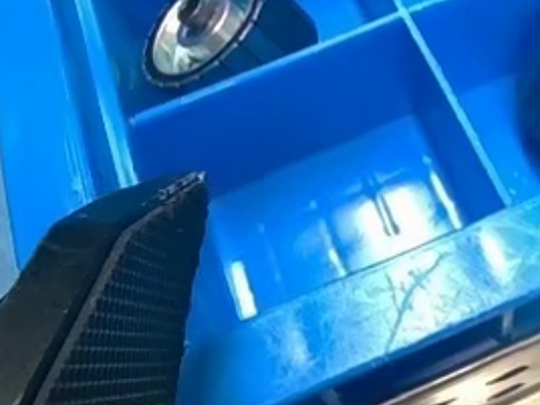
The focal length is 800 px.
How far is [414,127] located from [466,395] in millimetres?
65

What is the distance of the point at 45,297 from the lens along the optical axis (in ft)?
0.239

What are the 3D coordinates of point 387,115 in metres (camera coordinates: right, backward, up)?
(0.026, -0.177, 0.019)

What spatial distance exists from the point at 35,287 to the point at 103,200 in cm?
1.8

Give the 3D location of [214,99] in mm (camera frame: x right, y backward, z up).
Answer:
(-10, -155, 20)

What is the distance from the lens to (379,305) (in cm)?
10.7

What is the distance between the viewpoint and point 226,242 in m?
0.180

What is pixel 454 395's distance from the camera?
0.431 ft

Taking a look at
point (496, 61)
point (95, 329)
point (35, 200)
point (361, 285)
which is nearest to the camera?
point (95, 329)

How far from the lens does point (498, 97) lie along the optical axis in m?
0.177

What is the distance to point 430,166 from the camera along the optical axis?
0.174m

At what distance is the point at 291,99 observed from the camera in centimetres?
16.2

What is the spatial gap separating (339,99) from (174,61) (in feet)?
0.119

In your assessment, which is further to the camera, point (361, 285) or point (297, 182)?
point (297, 182)

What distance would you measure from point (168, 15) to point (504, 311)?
10.9 cm

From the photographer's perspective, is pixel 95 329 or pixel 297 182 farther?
pixel 297 182

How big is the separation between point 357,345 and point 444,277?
1.5cm

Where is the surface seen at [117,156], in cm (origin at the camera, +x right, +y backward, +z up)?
(-2.6, -14.4, 0.8)

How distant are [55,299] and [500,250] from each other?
0.197ft

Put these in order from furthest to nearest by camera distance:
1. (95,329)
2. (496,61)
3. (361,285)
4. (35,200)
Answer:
(496,61)
(35,200)
(361,285)
(95,329)

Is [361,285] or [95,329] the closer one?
[95,329]

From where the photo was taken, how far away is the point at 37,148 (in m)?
0.134

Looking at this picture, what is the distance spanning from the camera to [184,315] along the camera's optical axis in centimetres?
10.6
